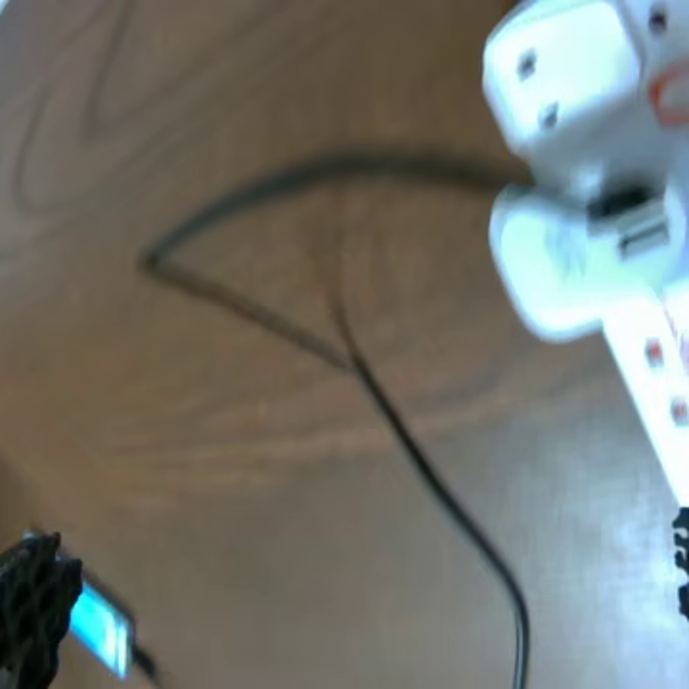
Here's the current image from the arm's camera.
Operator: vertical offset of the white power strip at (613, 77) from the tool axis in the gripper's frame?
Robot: 6.6 centimeters up
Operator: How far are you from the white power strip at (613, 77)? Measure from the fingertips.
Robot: 17.6 centimeters
